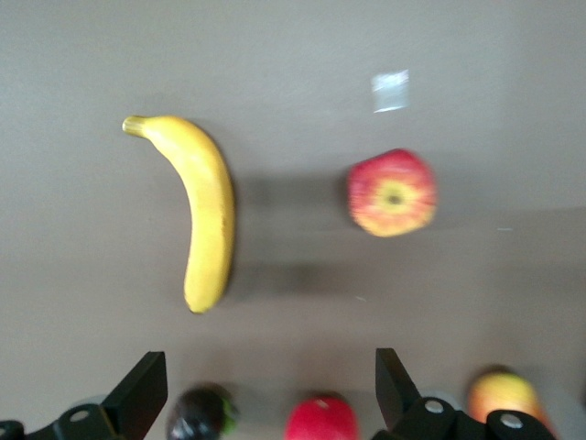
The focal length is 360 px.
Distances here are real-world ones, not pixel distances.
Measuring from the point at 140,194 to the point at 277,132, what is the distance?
0.147 metres

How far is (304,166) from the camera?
321 millimetres

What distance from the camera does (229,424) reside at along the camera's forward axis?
385 mm

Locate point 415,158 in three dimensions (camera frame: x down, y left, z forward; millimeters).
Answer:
(-49, -88, 262)

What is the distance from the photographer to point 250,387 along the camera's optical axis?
0.390 meters

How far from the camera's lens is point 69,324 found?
1.280ft

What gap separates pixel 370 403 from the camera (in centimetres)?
38.2

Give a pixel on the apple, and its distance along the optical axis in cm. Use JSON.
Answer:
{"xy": [393, 192], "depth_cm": 26.1}

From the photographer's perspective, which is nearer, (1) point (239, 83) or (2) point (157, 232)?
(1) point (239, 83)

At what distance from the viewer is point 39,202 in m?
0.354

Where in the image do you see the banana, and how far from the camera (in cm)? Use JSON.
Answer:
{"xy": [206, 211], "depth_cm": 30.7}

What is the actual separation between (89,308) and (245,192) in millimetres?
220

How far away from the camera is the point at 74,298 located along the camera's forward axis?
0.380m

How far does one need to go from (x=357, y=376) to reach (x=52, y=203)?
359mm

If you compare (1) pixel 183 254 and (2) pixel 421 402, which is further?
(1) pixel 183 254

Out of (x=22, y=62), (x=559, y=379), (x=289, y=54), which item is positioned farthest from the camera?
(x=559, y=379)

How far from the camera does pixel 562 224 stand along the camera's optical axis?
1.027ft

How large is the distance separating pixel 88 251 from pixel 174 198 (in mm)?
113

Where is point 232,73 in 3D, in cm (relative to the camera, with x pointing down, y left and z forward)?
(-13.0, 5.5, 30.5)
